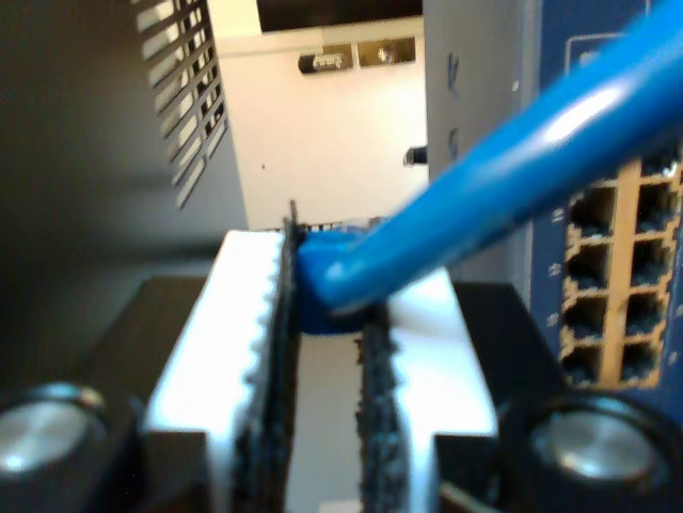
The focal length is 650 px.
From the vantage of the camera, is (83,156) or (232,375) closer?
(232,375)

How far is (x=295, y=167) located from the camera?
257.4 centimetres

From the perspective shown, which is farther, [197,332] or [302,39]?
[302,39]

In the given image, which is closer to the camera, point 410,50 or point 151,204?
point 151,204

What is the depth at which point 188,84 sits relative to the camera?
445mm

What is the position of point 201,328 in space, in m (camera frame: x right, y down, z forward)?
(-0.019, 0.009, 0.081)

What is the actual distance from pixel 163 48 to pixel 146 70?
0.124 feet

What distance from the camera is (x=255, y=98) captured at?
8.256 ft

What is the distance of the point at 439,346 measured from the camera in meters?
0.08

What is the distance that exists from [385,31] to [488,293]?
2.47 meters

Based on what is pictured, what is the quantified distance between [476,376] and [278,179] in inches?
100.38

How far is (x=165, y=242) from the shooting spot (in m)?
0.38

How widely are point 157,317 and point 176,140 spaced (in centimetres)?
34.6

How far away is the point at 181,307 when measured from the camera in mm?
87

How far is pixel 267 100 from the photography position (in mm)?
2518

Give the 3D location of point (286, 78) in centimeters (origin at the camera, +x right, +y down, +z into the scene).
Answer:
(-24.0, -66.9, 249.1)

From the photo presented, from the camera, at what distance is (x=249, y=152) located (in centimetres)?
256.9
